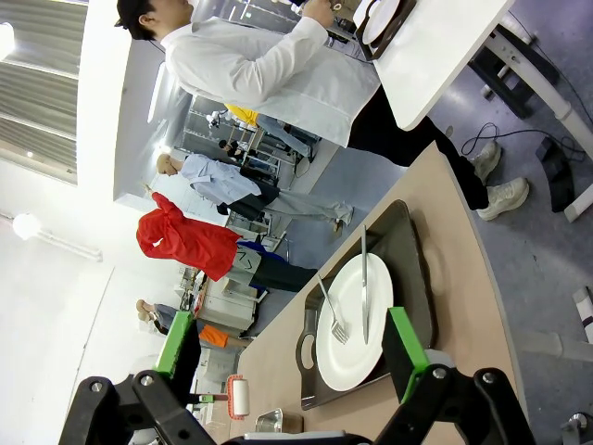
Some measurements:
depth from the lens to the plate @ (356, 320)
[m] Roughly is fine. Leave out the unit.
0.6
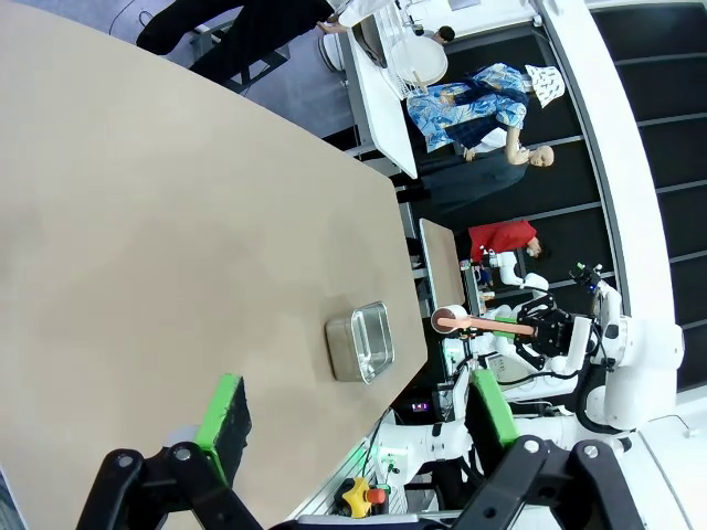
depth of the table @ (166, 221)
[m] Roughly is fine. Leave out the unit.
0.4
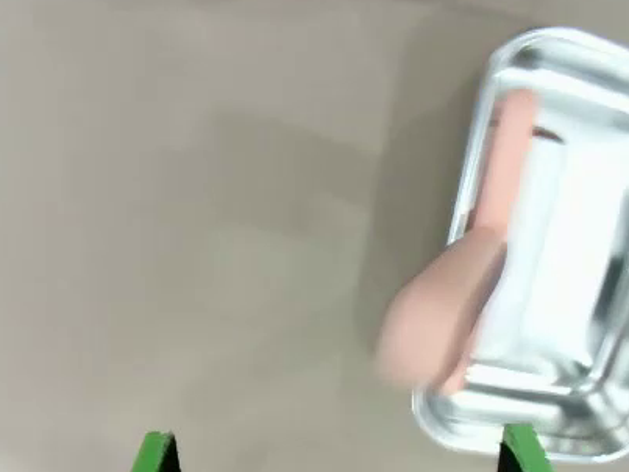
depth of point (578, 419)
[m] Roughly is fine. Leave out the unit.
0.3
